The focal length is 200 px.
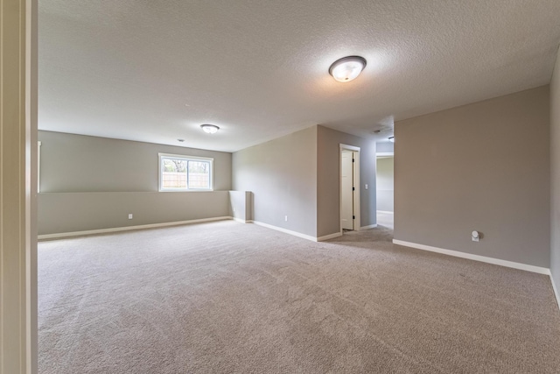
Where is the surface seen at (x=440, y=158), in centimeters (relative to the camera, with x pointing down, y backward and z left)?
(-48, -344, -274)

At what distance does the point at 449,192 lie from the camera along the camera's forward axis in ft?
11.0

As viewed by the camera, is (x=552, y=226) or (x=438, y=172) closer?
(x=552, y=226)

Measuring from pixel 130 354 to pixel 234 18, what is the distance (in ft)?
8.47

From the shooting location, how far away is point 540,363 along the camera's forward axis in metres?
1.33

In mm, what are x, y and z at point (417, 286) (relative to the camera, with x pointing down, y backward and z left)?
(1137, -2293, -1571)

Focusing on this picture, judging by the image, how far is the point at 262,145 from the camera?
5910 millimetres

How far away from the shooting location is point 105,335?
1578 millimetres

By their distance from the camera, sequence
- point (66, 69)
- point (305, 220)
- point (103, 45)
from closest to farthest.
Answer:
point (103, 45) → point (66, 69) → point (305, 220)

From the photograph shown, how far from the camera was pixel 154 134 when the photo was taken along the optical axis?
16.4ft

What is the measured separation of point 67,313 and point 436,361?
9.98ft

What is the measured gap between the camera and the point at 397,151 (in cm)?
398

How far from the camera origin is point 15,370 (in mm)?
581

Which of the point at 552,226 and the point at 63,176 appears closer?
the point at 552,226

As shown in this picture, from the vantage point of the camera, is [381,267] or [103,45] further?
[381,267]

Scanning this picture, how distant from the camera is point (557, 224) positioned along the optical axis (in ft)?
6.70

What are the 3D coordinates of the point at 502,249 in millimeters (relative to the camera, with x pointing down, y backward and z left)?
(886, -2869, -3177)

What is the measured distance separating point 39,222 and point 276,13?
20.9 ft

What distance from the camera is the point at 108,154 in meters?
5.30

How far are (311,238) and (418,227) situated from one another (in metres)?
2.00

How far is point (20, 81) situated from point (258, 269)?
267 cm

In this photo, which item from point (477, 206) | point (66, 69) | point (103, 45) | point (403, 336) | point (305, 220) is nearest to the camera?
point (403, 336)

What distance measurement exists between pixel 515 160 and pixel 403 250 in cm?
198
